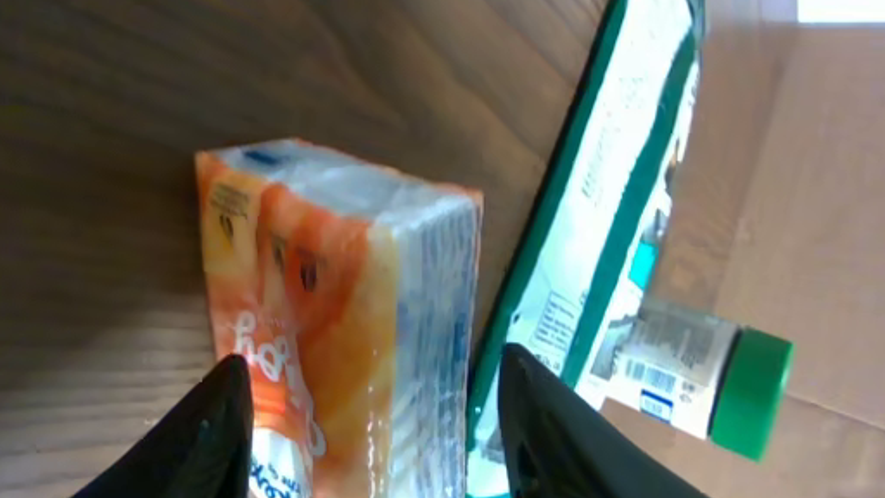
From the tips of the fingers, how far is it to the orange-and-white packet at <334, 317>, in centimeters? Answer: Approximately 2.2 cm.
